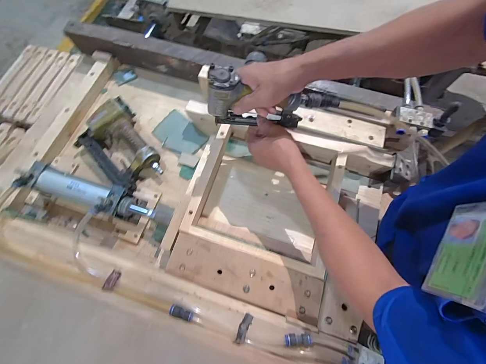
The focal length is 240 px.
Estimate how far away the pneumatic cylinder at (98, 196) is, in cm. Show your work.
Opposite edges: (24, 174), (170, 219)
Physical span ≈ 32.9 cm
Span in pixels = √((170 - 24)² + (219 - 174)²) = 153 px
Depth = focal length × physical span / span in pixels = 240 × 32.9 / 153 = 51.6 cm
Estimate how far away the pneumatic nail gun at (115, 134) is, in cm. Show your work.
Opposite edges: (97, 108), (161, 173)
Physical span ≈ 22.0 cm
Span in pixels = √((161 - 97)² + (173 - 108)²) = 91 px
Depth = focal length × physical span / span in pixels = 240 × 22.0 / 91 = 58.0 cm
